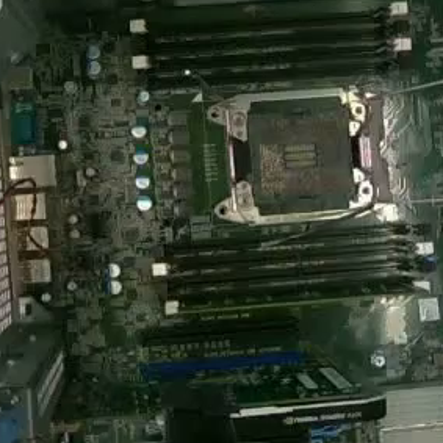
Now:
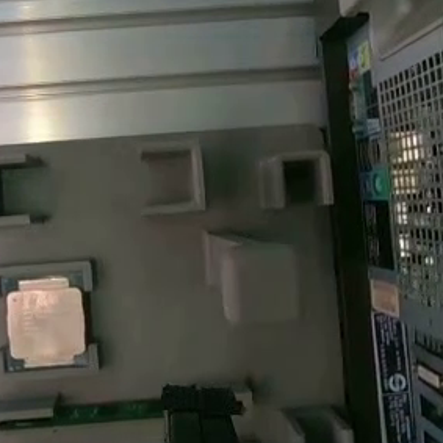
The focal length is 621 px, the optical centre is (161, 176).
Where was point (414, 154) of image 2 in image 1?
out of view
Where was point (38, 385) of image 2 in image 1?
out of view
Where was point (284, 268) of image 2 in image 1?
out of view
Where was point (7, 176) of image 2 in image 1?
out of view
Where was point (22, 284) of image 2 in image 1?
out of view
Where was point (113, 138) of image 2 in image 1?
out of view
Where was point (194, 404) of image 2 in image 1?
on the gripper
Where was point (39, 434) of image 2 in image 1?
out of view
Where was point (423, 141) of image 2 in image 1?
out of view
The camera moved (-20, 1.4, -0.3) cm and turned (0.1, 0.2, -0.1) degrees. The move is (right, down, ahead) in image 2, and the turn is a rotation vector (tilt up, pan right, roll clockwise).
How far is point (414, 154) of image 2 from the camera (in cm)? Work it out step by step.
Same point in image 1: out of view, so can't triangulate
Depth by eye ≈ 28.7 cm
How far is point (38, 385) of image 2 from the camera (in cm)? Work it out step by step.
Same point in image 1: out of view, so can't triangulate
Depth by eye ≈ 36.0 cm
